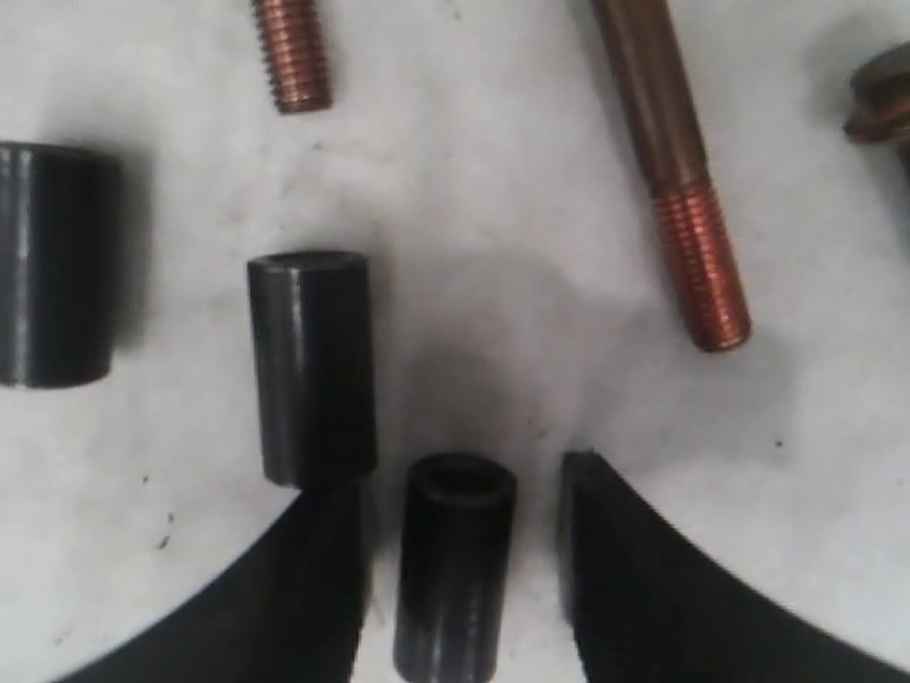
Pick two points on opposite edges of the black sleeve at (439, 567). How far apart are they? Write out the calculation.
Actual size ≈ 1.7 cm
Endpoints: (400, 564), (504, 573)
Size in pixels = √((504 − 400)² + (573 − 564)²) = 104 px
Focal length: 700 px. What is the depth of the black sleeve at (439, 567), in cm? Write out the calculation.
Depth = focal length × actual size / size in pixels = 700 × 1.7 / 104 = 11.4 cm
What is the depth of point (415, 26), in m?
0.110
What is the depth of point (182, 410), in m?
0.121
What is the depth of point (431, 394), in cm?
12.2
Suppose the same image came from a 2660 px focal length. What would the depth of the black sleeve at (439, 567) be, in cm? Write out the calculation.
Depth = focal length × actual size / size in pixels = 2660 × 1.7 / 104 = 43.5 cm
